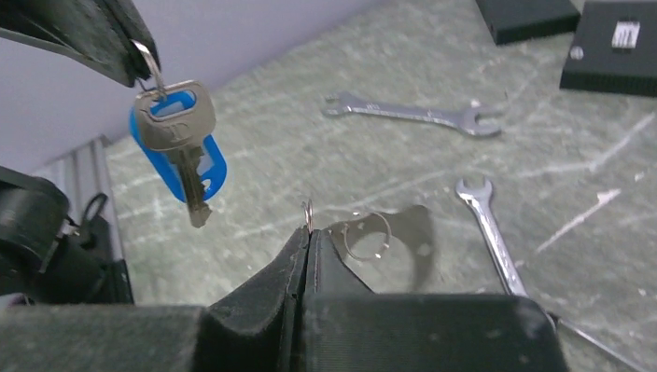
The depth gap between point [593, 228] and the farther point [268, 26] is 33 centimetres.
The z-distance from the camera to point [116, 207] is 52 centimetres.
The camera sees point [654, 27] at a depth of 45 centimetres.
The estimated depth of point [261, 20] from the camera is 65 centimetres.
